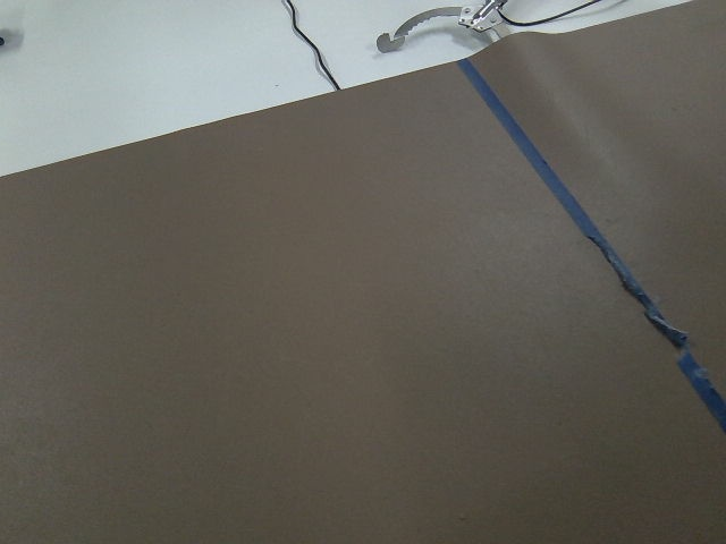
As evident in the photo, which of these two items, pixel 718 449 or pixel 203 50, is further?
pixel 203 50

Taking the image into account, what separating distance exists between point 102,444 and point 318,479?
11.6 centimetres

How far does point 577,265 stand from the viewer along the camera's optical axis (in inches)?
12.69

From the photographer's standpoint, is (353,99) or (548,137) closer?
(548,137)

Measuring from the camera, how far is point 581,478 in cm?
25.5

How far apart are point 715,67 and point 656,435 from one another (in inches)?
12.59

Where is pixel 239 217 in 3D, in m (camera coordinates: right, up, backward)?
(-0.084, 0.039, -0.357)

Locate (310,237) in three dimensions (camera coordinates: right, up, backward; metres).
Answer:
(-0.035, 0.025, -0.345)

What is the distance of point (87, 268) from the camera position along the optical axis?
0.340 metres

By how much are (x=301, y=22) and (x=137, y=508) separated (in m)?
0.598

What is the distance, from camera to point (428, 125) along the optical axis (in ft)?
1.307

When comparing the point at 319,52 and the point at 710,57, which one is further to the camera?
the point at 319,52

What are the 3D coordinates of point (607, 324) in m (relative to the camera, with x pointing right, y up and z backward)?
(0.138, -0.028, -0.299)

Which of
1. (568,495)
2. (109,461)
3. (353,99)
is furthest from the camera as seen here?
(353,99)

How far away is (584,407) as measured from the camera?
0.274 m

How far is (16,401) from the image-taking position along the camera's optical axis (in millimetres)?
291

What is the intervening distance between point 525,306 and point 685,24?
33.1cm

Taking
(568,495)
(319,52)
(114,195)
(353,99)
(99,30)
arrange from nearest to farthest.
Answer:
(568,495), (114,195), (353,99), (319,52), (99,30)

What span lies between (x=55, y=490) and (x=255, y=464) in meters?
0.101

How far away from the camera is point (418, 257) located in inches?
13.06

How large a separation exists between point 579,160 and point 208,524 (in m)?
0.324

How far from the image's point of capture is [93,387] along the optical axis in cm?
29.4

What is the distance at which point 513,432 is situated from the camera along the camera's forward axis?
269 millimetres
